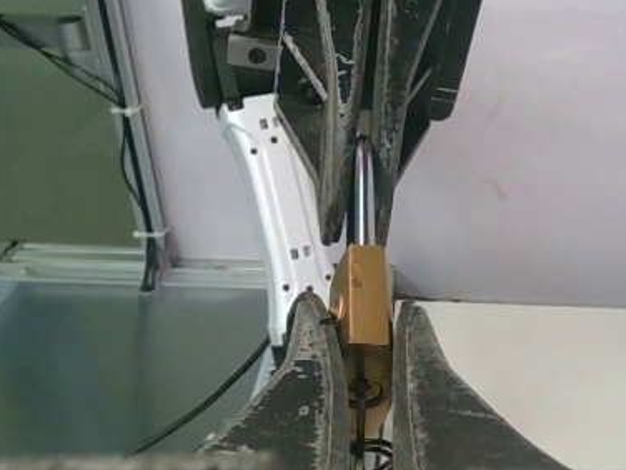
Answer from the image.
Q: How far does the spot at pixel (x=526, y=420) lie from the point of view of this shot?
A: About 67.0 centimetres
Q: Depth ordering question: the spot at pixel (x=10, y=82) in front of the spot at pixel (x=317, y=452) relative to the camera?
A: No
Q: Give the depth of the spot at pixel (x=566, y=434) relative to the camera.
A: About 65.2 centimetres
Q: how far away is the spot at pixel (x=566, y=434) from the spot at pixel (x=124, y=57)
A: About 59.3 centimetres
Q: If you measured from the camera, would the spot at pixel (x=235, y=89) or the spot at pixel (x=188, y=412) be closer?
A: The spot at pixel (x=235, y=89)
Q: Say the depth of the spot at pixel (x=124, y=57).
A: About 78.9 centimetres
Q: In three-dimensional space, how far apart are the spot at pixel (x=317, y=452) and the spot at pixel (x=188, y=412)?
A: About 66.5 centimetres
